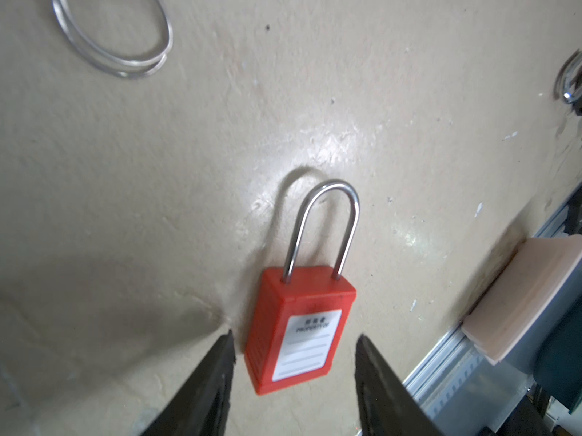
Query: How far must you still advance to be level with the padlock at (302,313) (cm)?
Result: 0.7
